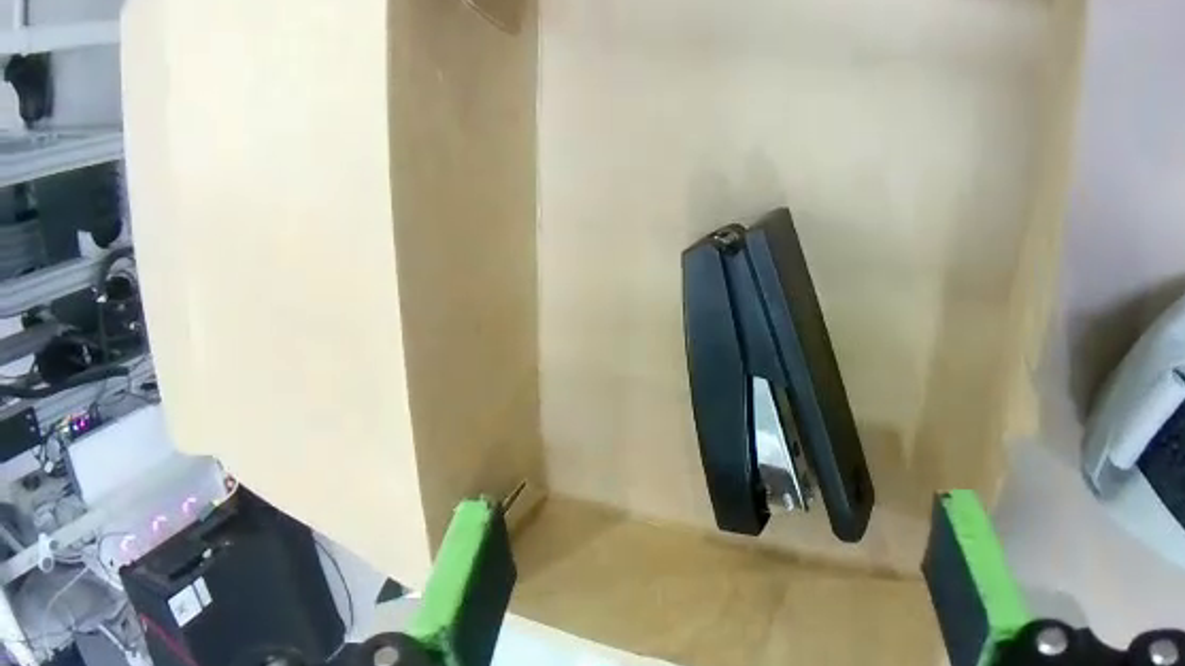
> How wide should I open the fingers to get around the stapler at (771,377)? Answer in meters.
0.052 m
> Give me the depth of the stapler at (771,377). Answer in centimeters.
25.5 cm
